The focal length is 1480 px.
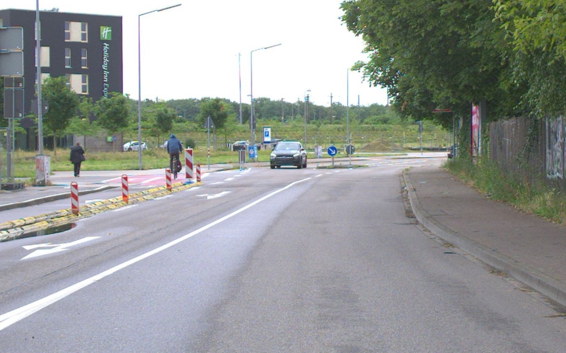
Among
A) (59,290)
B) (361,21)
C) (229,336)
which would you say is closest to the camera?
(229,336)

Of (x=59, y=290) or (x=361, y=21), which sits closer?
(x=59, y=290)

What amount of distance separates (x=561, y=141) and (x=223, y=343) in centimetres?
1985

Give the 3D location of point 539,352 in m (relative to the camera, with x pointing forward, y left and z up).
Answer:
(11.33, -1.96, -1.34)

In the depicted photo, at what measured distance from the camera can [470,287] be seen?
1627 centimetres

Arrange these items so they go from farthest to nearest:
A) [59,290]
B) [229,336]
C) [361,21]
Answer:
[361,21] > [59,290] > [229,336]

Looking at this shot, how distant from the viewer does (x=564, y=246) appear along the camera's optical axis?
20059mm

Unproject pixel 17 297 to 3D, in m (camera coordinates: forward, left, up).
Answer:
(15.03, 2.68, -1.21)

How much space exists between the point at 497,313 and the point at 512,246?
678 centimetres

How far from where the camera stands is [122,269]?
1853cm

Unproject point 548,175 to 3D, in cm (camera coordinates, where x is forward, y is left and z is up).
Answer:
(3360, -604, 2)

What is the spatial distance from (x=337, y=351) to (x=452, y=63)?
19901 millimetres

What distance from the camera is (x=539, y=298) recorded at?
15.2m

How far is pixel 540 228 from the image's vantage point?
2426cm

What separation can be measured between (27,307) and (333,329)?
3.05 m

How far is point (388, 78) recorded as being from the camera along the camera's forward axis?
65.0 m

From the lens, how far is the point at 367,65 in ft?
209

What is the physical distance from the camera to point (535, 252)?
19440 millimetres

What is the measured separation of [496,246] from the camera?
67.3ft

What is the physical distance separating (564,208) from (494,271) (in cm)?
875

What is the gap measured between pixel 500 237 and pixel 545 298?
7.12 meters
